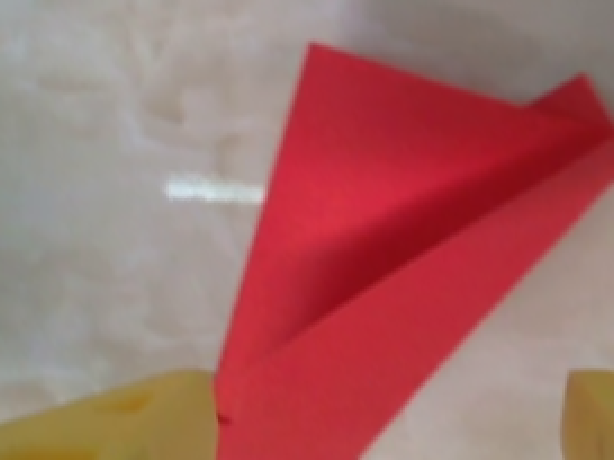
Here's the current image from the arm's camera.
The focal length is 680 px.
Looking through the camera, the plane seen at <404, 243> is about 17 cm away.
